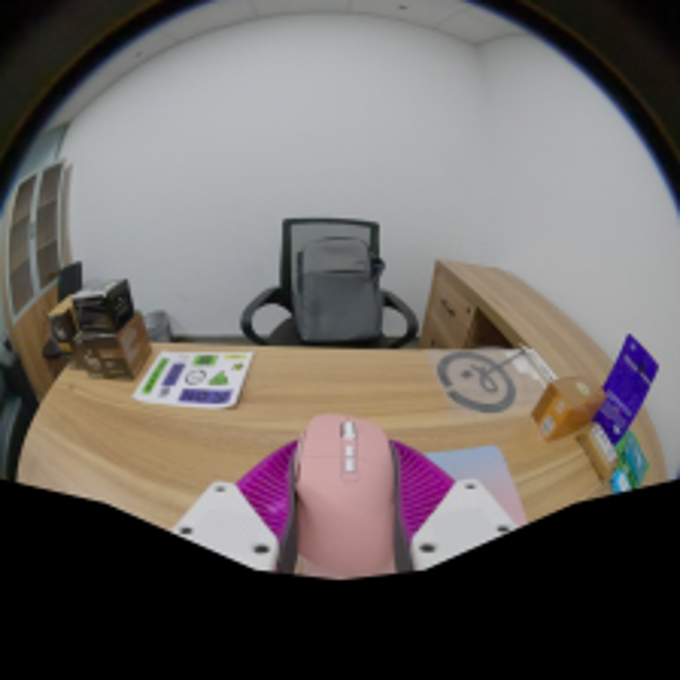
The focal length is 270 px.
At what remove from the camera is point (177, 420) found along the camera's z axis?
318 mm

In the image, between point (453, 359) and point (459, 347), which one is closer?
point (453, 359)

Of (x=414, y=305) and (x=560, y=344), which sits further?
(x=414, y=305)

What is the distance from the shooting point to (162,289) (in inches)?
58.98

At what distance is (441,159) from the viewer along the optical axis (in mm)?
1206

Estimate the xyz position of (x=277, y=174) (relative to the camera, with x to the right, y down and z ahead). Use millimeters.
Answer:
(-346, -908, 1231)

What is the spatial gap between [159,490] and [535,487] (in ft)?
1.586

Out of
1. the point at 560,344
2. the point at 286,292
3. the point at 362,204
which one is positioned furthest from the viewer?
the point at 362,204

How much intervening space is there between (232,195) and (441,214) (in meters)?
1.233

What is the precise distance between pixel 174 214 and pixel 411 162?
56.84 inches

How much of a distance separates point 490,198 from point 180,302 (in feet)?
7.069

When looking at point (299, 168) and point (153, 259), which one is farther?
point (153, 259)

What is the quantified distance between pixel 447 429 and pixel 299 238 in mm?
973

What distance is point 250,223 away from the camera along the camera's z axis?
1362 mm

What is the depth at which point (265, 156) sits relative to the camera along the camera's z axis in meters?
1.165

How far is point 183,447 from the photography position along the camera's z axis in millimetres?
282

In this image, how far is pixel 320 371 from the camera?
441 mm

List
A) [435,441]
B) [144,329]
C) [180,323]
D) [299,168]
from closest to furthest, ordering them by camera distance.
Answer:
[435,441]
[144,329]
[299,168]
[180,323]

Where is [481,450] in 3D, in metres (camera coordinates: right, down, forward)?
(0.193, 0.153, 0.303)

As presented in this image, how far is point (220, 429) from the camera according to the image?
0.319 metres

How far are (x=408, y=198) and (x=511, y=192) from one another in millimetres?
629

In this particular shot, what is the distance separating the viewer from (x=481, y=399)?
0.394 meters

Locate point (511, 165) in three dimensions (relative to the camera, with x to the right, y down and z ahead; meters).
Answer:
(0.968, -0.985, 1.000)
